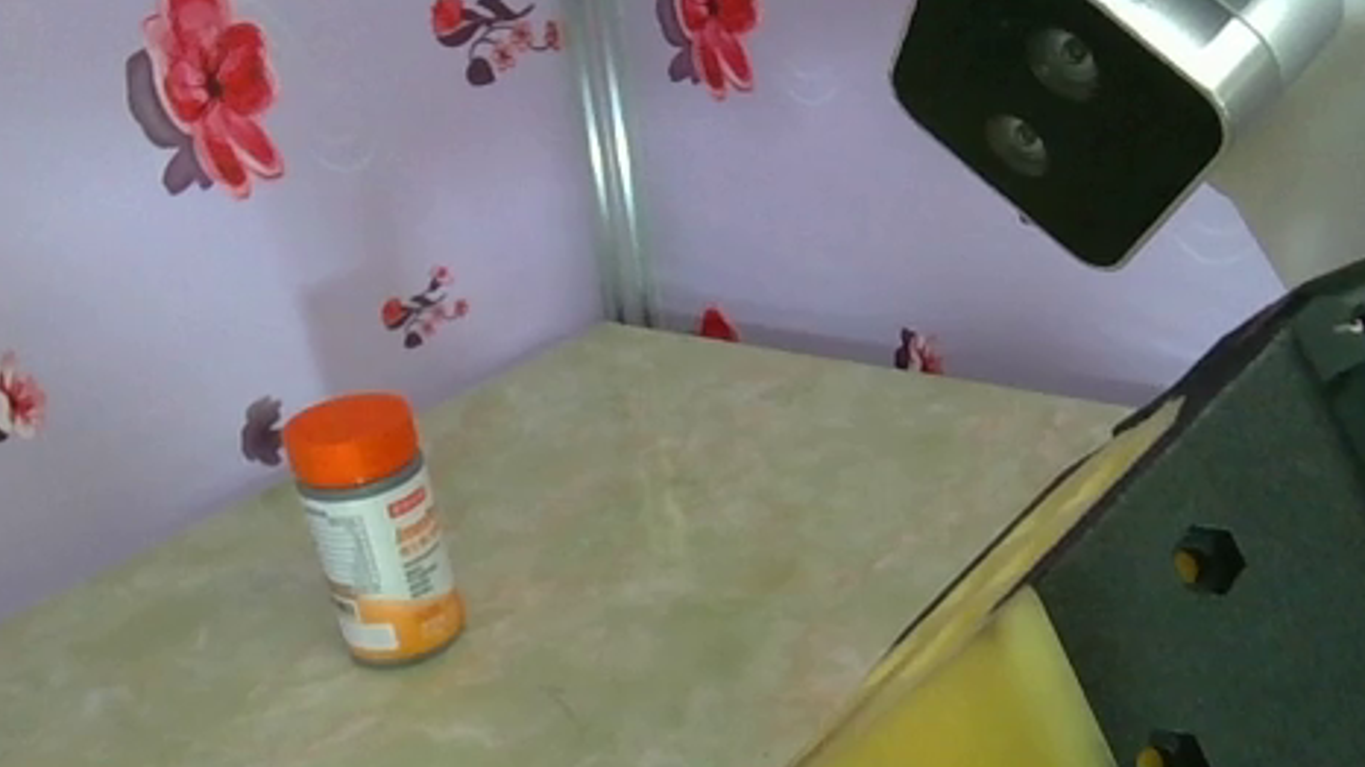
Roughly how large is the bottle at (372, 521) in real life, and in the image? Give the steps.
True span ≈ 11.5 cm
Opposite edges: (340, 396), (408, 660)
Span in pixels = √((408 - 340)² + (660 - 396)²) = 273 px
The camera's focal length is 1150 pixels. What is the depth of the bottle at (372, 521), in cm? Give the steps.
Depth = focal length · true span / span in pixels = 1150 · 11.5 / 273 = 48.4 cm
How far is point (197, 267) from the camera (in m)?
0.643
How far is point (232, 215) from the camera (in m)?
0.654
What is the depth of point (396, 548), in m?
0.473
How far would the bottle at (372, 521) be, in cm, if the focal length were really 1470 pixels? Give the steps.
Depth = focal length · true span / span in pixels = 1470 · 11.5 / 273 = 61.9 cm
